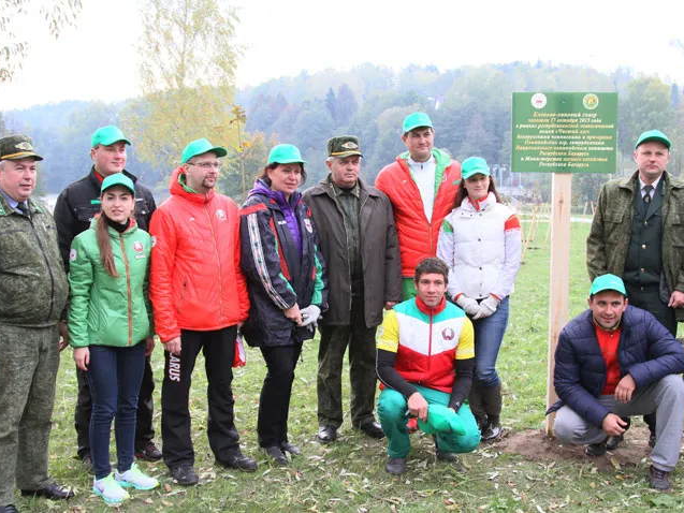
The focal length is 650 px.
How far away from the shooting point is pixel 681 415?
14.5 ft

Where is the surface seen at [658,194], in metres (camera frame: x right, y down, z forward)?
(2.37, -0.46, 4.91)

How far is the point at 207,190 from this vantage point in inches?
176

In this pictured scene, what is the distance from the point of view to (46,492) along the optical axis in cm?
422

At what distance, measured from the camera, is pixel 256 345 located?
468 cm

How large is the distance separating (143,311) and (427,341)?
200cm

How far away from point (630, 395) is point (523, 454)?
0.97m

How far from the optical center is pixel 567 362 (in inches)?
183

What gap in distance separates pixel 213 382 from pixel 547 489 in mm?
2438

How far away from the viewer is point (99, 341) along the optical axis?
4.08 m

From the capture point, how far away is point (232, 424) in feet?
15.9

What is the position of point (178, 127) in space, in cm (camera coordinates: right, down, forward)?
(-693, -549, 2739)

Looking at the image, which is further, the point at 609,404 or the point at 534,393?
the point at 534,393

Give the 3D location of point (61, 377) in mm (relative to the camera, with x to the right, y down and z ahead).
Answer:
(-3261, 1405, 7486)

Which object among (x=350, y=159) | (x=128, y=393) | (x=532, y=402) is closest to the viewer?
(x=128, y=393)

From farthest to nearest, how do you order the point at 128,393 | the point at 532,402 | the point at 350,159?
1. the point at 532,402
2. the point at 350,159
3. the point at 128,393

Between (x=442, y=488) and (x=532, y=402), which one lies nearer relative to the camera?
(x=442, y=488)

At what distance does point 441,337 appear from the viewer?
4698 millimetres

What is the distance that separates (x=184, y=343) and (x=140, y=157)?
2734 centimetres

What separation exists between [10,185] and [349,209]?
8.01ft

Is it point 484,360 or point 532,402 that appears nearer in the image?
point 484,360

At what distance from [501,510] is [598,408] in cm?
101

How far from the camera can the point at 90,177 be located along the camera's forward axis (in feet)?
14.8
